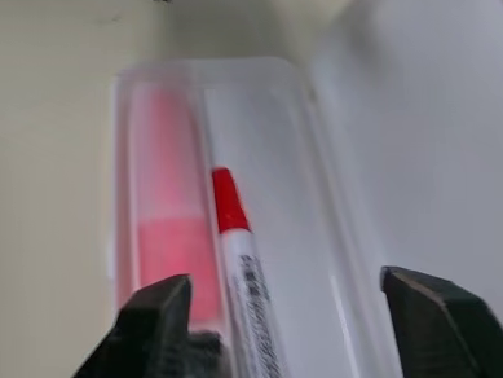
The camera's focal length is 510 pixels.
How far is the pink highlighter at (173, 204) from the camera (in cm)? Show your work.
True span ~ 2.9 cm
Opposite edges: (131, 210), (207, 201)
Span in pixels = sqrt((207 - 131)**2 + (210 - 201)**2) = 77 px
Depth = focal length * true span / span in pixels = 510 * 2.9 / 77 = 19.2 cm
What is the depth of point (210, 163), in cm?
21.2
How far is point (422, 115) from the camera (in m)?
0.179
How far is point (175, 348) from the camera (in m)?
0.086
